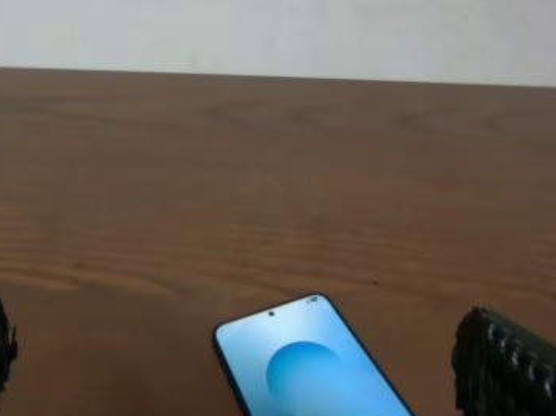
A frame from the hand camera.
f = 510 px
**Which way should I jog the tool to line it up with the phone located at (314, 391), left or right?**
right

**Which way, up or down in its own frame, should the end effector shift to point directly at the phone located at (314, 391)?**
down

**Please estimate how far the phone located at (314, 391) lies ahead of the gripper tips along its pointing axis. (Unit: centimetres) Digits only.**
10.7

